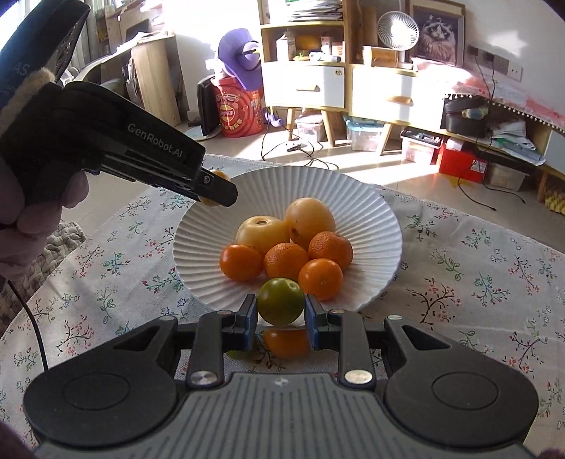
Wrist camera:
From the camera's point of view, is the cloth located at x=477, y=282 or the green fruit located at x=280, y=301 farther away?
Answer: cloth
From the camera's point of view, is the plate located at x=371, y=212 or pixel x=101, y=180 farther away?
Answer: pixel x=101, y=180
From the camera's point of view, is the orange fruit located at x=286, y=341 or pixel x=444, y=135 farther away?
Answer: pixel x=444, y=135
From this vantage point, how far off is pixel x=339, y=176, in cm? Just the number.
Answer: 28.9
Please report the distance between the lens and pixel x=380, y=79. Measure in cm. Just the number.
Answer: 82.5
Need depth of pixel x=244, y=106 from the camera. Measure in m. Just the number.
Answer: 1.220
